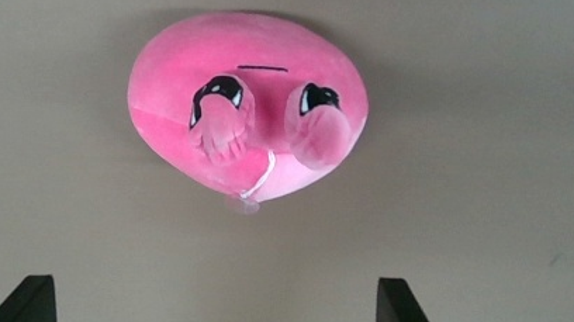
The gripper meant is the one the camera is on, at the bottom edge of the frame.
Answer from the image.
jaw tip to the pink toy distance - 19.2 centimetres
